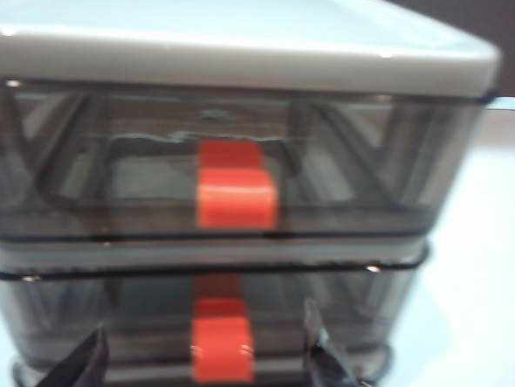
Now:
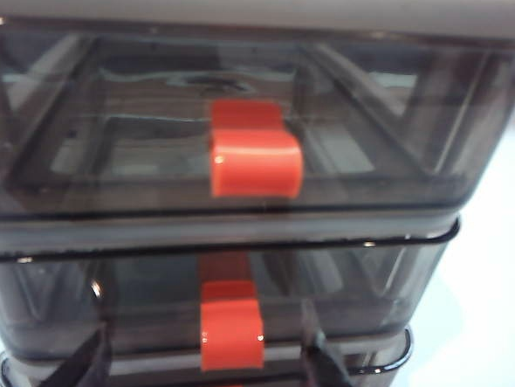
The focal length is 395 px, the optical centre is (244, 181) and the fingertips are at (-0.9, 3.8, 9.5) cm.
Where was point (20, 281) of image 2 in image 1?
[32, 296]
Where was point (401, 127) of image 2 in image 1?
[376, 160]
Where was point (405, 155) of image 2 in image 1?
[380, 185]
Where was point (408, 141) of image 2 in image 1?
[382, 173]
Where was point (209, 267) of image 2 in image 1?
[202, 284]
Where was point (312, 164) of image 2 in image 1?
[304, 187]
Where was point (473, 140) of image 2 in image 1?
[434, 177]
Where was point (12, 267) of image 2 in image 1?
[25, 284]
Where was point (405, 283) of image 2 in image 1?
[383, 304]
